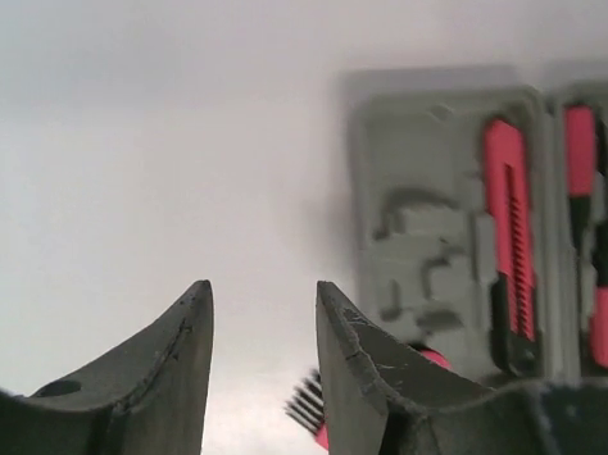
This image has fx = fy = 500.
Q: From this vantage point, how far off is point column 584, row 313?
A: 33.2 cm
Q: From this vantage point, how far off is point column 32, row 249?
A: 25.1 cm
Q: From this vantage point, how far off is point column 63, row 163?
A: 25.2 cm
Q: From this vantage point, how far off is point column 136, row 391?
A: 7.1 cm
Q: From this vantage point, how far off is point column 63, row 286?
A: 25.7 cm
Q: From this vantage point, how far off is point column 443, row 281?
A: 30.7 cm
